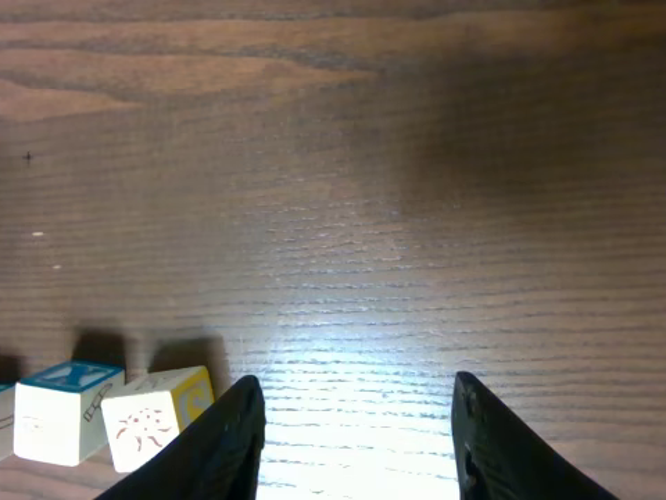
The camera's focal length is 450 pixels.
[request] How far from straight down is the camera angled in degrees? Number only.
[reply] 12
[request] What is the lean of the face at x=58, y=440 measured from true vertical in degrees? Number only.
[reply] 89
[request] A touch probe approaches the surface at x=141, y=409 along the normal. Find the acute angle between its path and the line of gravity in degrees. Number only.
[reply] 1
